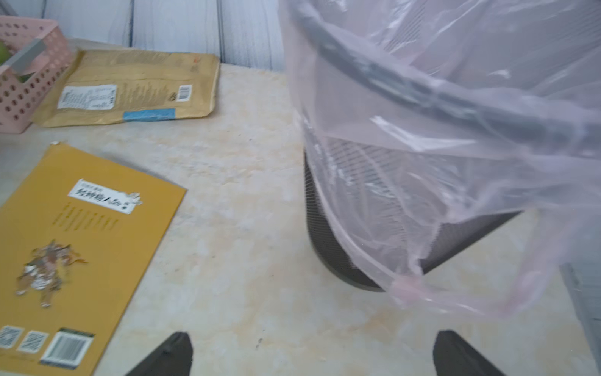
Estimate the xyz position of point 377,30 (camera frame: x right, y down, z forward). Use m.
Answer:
(0.073, -0.137, 0.234)

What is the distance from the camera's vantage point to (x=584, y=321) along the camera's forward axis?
0.30 metres

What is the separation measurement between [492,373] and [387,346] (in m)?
0.25

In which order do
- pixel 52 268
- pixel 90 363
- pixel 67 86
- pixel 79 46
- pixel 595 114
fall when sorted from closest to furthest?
pixel 595 114 → pixel 90 363 → pixel 52 268 → pixel 67 86 → pixel 79 46

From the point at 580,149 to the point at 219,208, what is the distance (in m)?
0.35

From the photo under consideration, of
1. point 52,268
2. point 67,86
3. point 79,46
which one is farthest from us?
point 79,46

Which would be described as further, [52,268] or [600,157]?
[52,268]

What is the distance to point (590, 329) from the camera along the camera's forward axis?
0.30 m

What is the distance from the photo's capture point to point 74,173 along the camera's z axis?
1.214 ft

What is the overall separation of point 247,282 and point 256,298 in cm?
2.0

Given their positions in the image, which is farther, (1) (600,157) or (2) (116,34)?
(2) (116,34)

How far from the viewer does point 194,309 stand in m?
0.30

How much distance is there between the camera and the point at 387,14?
0.754 feet

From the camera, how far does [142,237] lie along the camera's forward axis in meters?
0.34

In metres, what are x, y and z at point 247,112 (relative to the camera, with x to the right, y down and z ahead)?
(-0.096, -0.128, 0.470)

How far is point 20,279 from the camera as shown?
0.999 ft

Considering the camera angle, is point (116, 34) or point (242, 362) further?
point (116, 34)

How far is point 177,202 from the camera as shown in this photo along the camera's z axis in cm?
36.7

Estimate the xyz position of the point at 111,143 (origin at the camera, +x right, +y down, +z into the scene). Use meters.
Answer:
(-0.299, -0.066, 0.419)

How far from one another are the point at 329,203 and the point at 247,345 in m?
0.19

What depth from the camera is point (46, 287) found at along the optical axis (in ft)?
0.99

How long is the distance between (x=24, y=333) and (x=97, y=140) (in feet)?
0.84

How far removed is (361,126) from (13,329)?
0.40 meters
